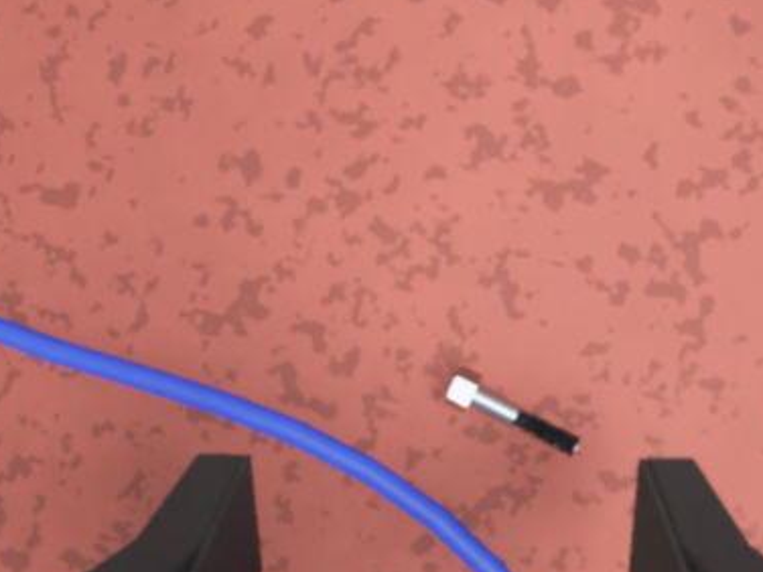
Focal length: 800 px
If the end effector travels 0.07m straight along where it's pointed, does it stop short of the bolt at <506, 410>?
[A] Yes
[B] No
B
If I want the fingers aimed exactly at the bolt at <506, 410>, how do I shift them without going forward?
0.012m to the right, 0.003m up
How far forward is point <272, 402>, measured from the fingertips along where the gripper points?
[A] 0.043m
[B] 0.026m
A
lateral offset of point <272, 402> from the gripper fingers?
[A] 0.039m to the left
[B] 0.039m to the right
A
